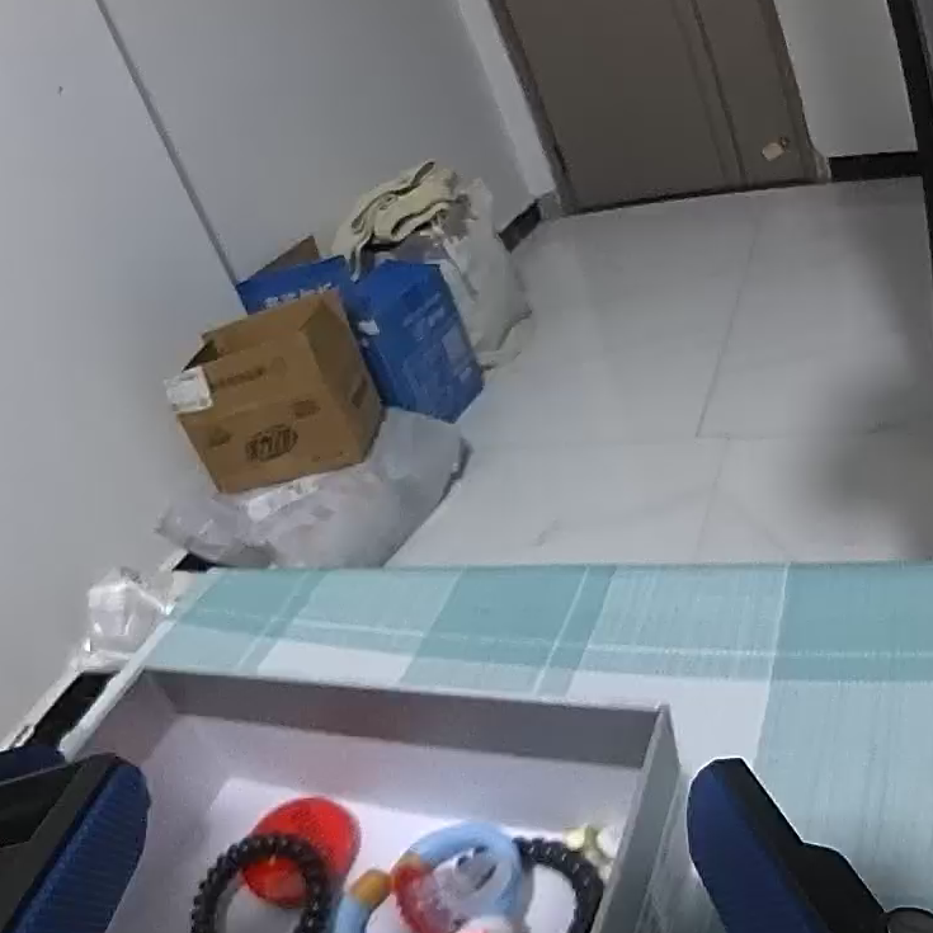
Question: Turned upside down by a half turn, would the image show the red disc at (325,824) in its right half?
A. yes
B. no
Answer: A. yes

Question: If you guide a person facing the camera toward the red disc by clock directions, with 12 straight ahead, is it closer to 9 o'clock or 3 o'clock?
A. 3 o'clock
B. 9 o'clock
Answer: A. 3 o'clock

